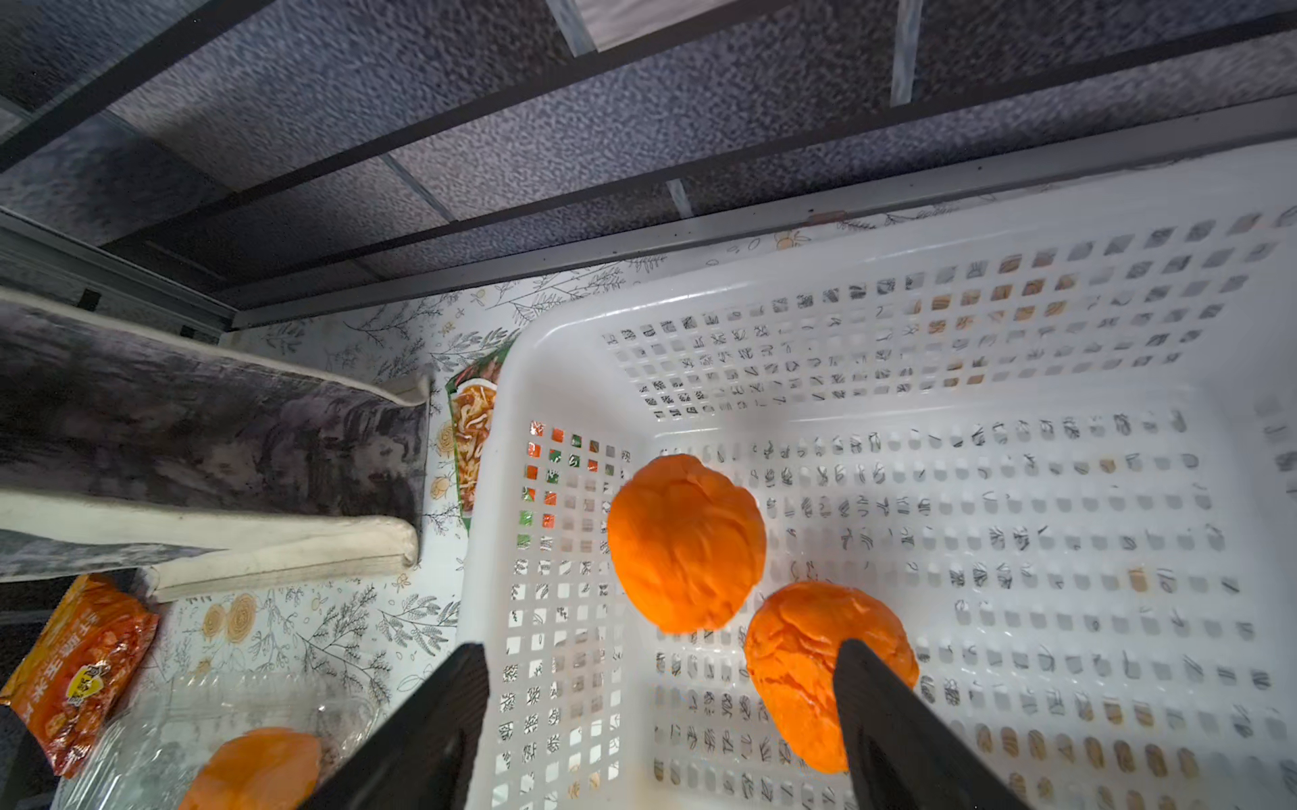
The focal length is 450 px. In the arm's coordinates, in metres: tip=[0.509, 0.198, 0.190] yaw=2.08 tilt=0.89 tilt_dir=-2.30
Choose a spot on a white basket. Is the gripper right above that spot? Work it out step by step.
White basket: pixel (843, 252)
Where the gripper would land: (757, 630)
Error right in the picture ≈ 0.053 m
Error up in the picture ≈ 0.133 m
Picture right, in the arm's axes = (cos(yaw), sin(yaw)) = (cos(2.08), sin(2.08)) = (-0.487, 0.873)
Picture up, in the arm's axes = (-sin(yaw), cos(yaw)) = (-0.873, -0.487)
Move = error right × picture right + error up × picture up = 0.053 × (-0.487, 0.873) + 0.133 × (-0.873, -0.487) = (-0.142, -0.019) m
Goal = tip + move = (0.509, 0.198) + (-0.142, -0.019) = (0.367, 0.179) m
Length of the move = √((-0.142)² + (-0.019)²) = 0.143 m
Lined up (within 0.02 m)? 0.143 ≥ 0.02, so no
